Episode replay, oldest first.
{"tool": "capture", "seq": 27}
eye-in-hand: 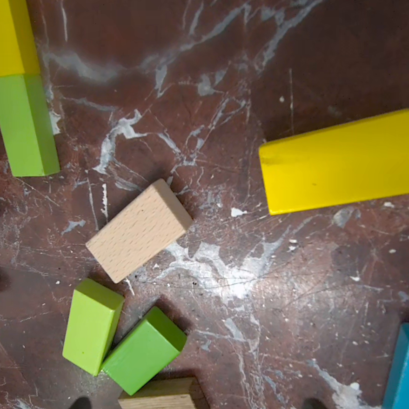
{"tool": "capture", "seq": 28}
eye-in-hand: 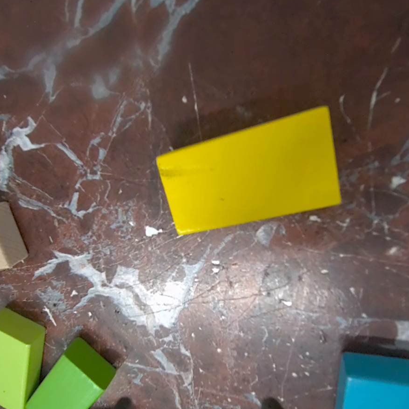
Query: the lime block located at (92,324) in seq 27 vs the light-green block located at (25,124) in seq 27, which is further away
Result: the lime block
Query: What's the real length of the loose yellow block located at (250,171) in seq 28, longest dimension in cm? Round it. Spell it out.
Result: six centimetres
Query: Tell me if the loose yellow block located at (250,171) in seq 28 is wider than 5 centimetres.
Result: no
